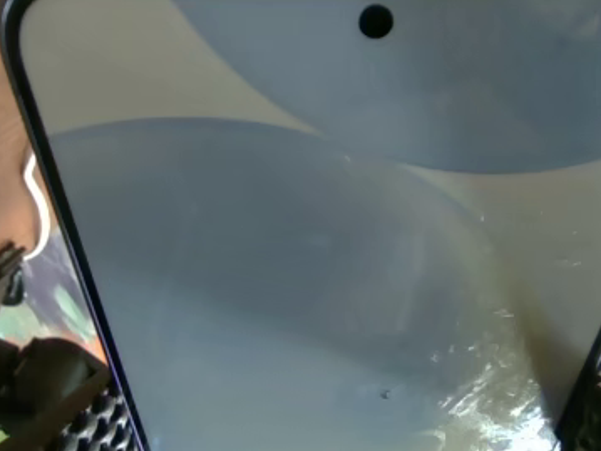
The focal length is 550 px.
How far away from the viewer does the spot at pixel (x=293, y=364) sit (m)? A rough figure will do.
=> 0.08
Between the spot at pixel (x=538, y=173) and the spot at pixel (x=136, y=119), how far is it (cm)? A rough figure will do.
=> 5
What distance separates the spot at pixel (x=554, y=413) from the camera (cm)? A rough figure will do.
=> 9
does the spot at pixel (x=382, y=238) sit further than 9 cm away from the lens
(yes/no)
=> no
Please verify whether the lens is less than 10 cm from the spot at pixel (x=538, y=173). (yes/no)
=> yes
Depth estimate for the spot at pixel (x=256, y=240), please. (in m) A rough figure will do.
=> 0.07
